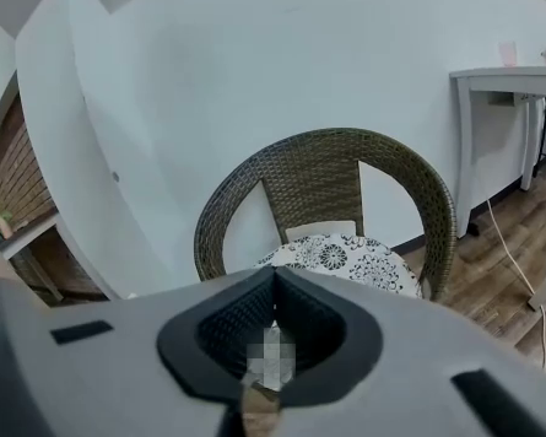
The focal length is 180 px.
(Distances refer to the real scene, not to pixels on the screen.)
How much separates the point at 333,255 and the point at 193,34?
2.484ft

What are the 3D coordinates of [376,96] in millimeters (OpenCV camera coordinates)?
(330, -368, 452)

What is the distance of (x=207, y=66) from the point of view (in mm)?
413

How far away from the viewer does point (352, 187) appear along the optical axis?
1.537ft

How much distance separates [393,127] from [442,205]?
15.11 inches

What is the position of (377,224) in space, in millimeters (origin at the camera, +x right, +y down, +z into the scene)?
(417, 35, 697)

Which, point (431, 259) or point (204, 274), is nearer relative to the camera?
point (431, 259)

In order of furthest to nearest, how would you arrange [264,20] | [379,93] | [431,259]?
[379,93]
[264,20]
[431,259]

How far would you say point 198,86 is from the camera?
17.47 inches

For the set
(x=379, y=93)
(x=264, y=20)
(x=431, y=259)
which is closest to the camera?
(x=431, y=259)

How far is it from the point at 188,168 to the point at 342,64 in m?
0.603

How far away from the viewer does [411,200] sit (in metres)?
0.646

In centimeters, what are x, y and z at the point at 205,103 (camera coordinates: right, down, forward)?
(-21.0, -34.0, 47.2)

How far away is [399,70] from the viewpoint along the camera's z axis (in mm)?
401

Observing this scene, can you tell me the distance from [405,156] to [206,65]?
23.18 inches

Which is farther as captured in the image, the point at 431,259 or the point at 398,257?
the point at 398,257

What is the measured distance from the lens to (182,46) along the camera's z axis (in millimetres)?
373

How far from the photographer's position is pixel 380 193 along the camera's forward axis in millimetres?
627

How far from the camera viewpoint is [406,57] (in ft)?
1.224

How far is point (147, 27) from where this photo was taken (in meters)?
0.326

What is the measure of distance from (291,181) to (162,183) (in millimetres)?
450

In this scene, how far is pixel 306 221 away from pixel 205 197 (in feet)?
1.168

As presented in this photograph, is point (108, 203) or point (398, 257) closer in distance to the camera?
point (398, 257)
